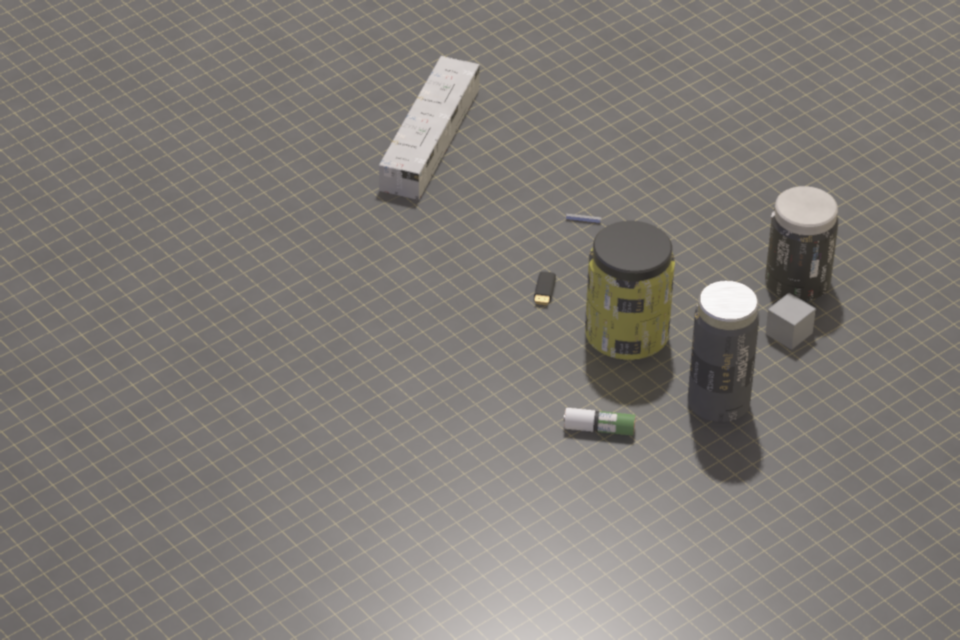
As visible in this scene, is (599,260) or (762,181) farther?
(762,181)

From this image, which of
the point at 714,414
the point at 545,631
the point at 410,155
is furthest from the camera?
the point at 410,155

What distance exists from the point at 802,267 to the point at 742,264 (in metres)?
0.099

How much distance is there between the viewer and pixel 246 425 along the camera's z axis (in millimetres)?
3065

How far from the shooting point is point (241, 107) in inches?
135.39

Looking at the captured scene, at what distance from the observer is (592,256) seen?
10.171ft

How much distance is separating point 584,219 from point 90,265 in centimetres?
53.1

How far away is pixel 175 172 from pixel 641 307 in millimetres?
583

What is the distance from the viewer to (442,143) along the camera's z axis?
3366mm

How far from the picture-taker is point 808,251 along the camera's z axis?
316.0 centimetres

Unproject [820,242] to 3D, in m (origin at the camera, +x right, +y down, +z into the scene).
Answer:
(0.351, -0.080, 3.155)

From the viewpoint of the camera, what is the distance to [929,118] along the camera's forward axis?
11.301ft

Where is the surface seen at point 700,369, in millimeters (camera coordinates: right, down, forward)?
(219, 49, 3037)

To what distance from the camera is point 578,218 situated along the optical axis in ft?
10.828

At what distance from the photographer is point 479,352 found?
3149 mm

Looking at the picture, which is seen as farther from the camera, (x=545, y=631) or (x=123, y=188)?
(x=123, y=188)

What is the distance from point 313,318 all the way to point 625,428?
0.362m
